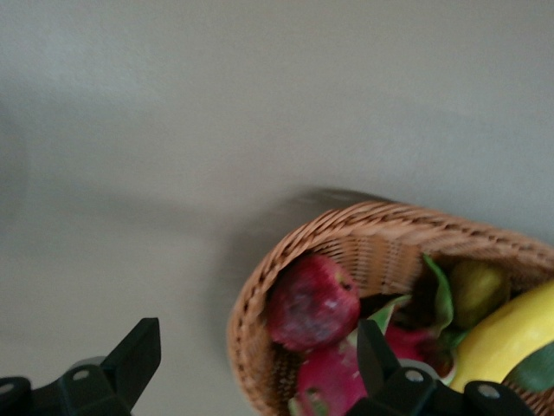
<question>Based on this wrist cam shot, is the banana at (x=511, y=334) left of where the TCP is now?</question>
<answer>No</answer>
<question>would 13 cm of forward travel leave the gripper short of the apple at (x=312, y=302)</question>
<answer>No</answer>
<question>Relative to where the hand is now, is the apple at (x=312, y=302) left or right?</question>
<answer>Right</answer>
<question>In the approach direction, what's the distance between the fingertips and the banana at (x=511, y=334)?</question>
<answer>9.5 cm</answer>
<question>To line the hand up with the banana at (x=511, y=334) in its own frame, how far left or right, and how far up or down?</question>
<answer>Right: 19.3 cm / down: 4.3 cm</answer>
